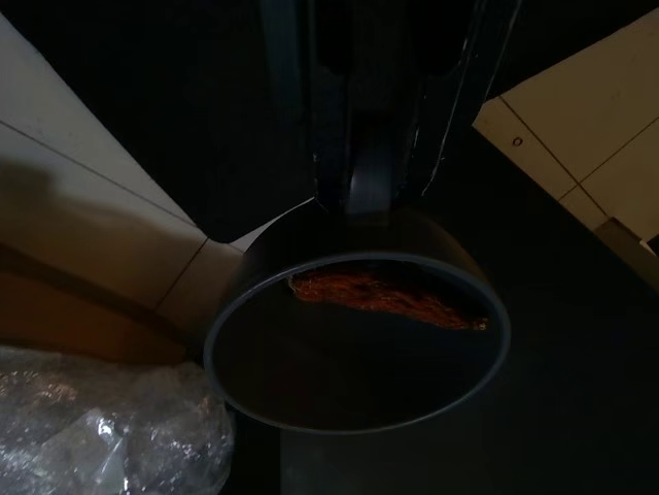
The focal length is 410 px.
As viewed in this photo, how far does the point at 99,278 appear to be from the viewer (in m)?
0.881

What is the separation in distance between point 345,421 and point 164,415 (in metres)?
0.569

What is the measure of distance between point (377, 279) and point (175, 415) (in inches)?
24.76

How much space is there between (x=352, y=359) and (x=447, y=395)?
48 mm

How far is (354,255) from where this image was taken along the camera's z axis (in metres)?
0.083

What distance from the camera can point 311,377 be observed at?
17.8cm

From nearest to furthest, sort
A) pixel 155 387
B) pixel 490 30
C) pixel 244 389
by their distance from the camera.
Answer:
pixel 490 30 → pixel 244 389 → pixel 155 387

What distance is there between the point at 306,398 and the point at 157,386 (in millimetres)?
575

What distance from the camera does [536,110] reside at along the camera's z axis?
795mm

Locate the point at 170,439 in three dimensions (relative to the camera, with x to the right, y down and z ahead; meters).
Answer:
(-0.253, 0.290, 0.638)

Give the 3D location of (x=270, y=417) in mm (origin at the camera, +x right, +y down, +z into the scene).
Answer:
(-24, 63, 158)

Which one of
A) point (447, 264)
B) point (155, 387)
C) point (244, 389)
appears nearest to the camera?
point (447, 264)

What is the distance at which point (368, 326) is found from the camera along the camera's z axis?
0.187 metres

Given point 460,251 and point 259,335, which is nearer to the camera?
point 460,251

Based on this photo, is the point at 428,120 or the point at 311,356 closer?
the point at 428,120

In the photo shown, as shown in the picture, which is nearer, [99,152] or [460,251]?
[460,251]

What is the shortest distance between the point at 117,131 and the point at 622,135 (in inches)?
39.16

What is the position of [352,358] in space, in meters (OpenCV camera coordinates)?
(0.010, 0.046, 0.185)

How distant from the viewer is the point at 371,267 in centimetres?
13.2

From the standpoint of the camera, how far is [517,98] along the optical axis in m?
0.774

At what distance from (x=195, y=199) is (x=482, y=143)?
1.757 feet

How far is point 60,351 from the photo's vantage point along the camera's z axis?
650mm

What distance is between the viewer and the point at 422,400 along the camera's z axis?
6.21 inches
